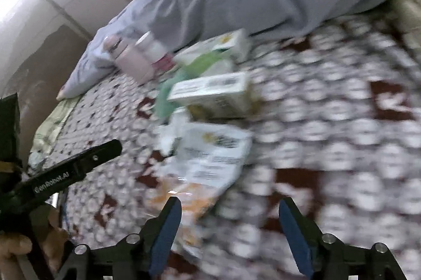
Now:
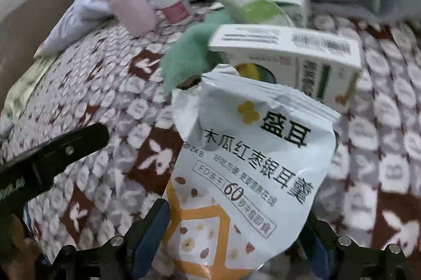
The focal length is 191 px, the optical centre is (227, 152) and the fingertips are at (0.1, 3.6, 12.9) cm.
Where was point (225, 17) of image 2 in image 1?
[183, 72]
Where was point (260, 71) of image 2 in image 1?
[198, 107]
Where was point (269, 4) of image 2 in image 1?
[209, 56]
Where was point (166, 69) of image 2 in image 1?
[157, 111]
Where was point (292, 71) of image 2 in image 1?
[212, 103]
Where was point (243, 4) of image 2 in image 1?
[190, 63]
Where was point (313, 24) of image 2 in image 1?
[251, 55]
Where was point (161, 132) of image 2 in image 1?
[155, 152]
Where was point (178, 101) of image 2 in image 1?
[162, 132]
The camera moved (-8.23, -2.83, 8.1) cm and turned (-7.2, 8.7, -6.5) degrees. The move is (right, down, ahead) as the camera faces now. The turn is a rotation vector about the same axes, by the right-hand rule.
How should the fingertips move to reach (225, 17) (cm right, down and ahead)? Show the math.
Same point in image 1: (183, 72)
Lens distortion: too large to triangulate
Depth ≈ 14.5 cm
Right of the camera ≈ -0.1 cm
Down from the camera ≈ -12.5 cm
Offset = (right, down, depth) - fingertips = (-0.1, -12.5, 14.5) - (0.1, 3.6, 12.9) = (-0.2, -16.1, 1.6) cm
Between the fingers? no
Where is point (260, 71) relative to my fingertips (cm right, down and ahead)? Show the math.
Same point in image 1: (198, 107)
Lens distortion: small
Corrected for the turn = (198, 107) rotated by (7.2, -8.7, 6.5) degrees = (173, 74)
Shift in x = 173 - 260 = -87 px
Pixels from centre = 173 - 227 = -54 px
Depth = (focal length * move right - pixels from centre * move ahead) / shift = (191 * (-8.23) - (-54) * 8.1) / (-87) = (-1571.93 - (-437.4)) / (-87) = -1134.53 / (-87) = 13.0 cm
Right of the camera ≈ 2.4 cm
Down from the camera ≈ -5.9 cm
Offset = (right, down, depth) - fingertips = (2.4, -5.9, 13.0) - (0.1, 3.6, 12.9) = (2.3, -9.5, 0.1) cm
Between the fingers? no
